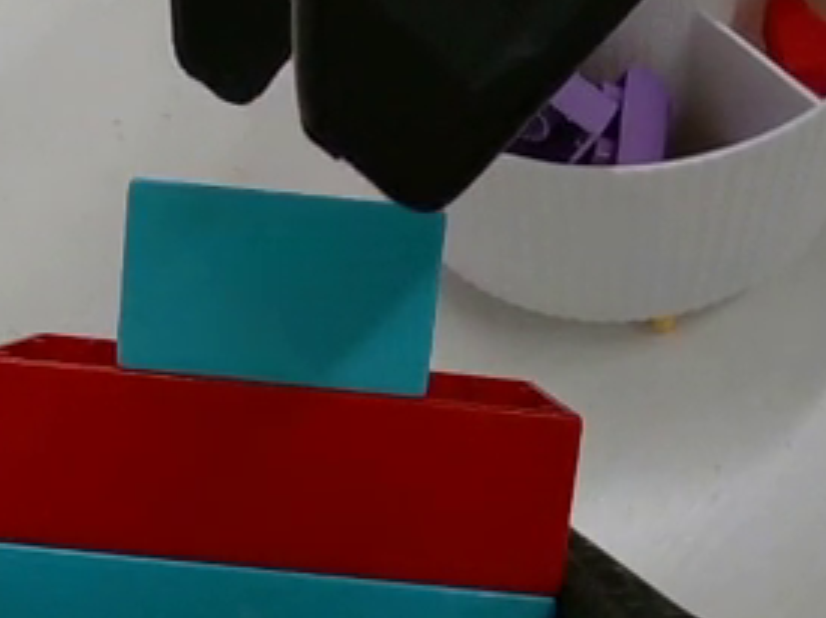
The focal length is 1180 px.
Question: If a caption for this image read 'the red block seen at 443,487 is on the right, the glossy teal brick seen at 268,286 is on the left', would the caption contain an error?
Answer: No

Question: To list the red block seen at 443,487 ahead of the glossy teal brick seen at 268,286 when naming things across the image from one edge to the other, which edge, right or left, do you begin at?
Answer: Right

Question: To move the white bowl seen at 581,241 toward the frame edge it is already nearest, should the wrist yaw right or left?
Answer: Left

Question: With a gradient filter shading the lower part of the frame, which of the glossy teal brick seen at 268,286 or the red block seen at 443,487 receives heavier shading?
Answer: The red block

